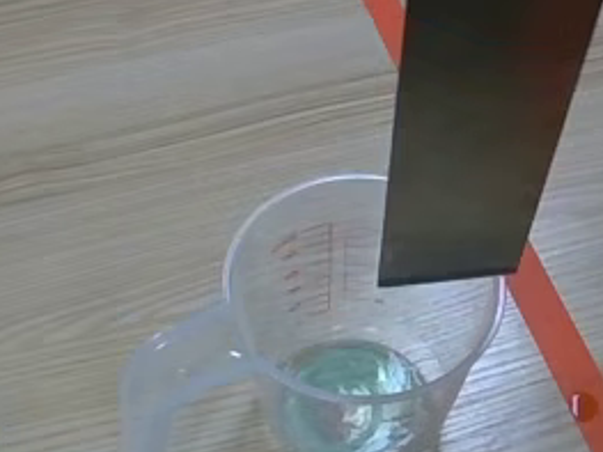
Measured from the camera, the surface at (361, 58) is 50.2 cm away.
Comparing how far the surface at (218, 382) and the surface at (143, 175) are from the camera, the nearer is the surface at (218, 382).
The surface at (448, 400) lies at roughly 31.7 cm from the camera.
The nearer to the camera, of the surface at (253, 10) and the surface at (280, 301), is the surface at (280, 301).
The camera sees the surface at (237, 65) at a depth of 49.9 cm.
